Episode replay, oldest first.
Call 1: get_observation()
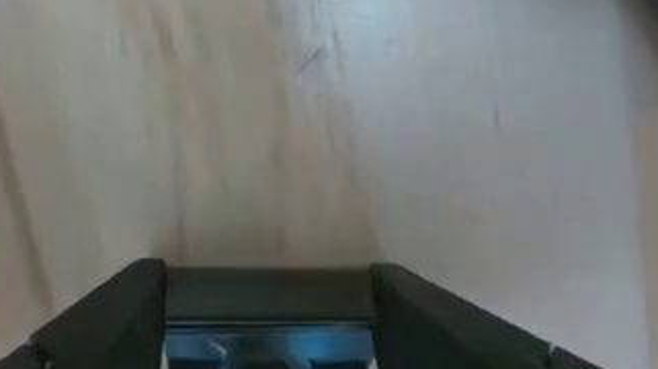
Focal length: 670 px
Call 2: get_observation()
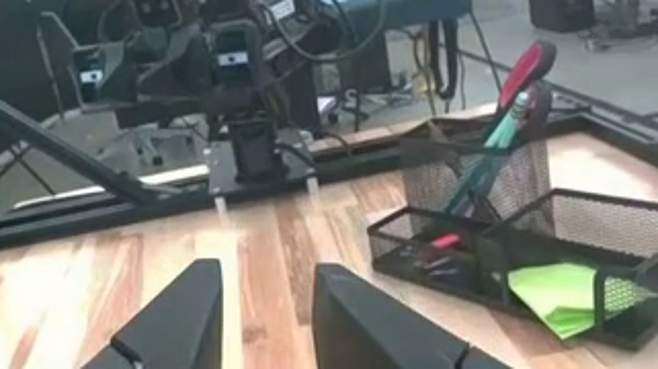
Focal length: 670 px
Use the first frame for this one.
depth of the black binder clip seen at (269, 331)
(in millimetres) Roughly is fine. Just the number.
93
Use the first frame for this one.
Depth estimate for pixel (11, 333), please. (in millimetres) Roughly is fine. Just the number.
97
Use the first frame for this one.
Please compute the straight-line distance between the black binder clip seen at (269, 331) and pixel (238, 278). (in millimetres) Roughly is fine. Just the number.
9
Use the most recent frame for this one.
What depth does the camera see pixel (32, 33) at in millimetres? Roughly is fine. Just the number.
3704
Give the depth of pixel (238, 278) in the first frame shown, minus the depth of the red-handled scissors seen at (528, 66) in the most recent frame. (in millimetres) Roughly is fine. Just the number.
-416
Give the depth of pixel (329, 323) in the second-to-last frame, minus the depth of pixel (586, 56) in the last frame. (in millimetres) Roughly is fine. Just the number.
-4449
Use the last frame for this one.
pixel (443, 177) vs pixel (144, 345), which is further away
pixel (443, 177)
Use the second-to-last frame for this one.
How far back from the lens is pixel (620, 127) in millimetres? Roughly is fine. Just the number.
108
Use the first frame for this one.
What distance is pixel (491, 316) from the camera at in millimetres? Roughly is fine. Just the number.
89
